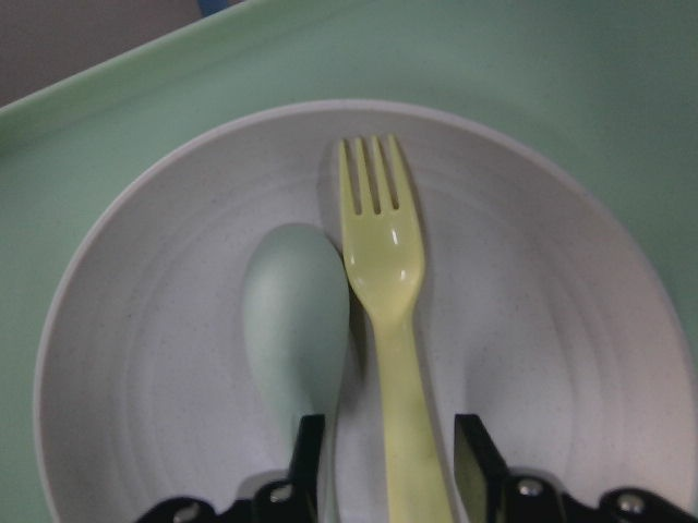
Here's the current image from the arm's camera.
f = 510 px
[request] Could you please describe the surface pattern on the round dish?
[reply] Fine speckles with faint concentric rings
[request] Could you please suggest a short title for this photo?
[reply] Fork and Spoon on a Dish
[request] If I drew a straight line from the spot at pixel (247, 16) to the spoon seen at (295, 317), how long would it be? Tell me briefly.
[reply] roughly 3.9 inches
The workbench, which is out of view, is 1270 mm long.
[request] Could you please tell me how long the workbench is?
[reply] The workbench is 1270 mm long.
[request] Estimate the distance between the camera and the spoon seen at (295, 317). Tell me briefly.
[reply] 6.3 inches or so.
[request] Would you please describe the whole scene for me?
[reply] A yellow fork and a pale green spoon lie side by side on a round, whitish dish. The dish rests on a light green surface with a raised edge, and two black gripper fingers reach in from the bottom of the view.
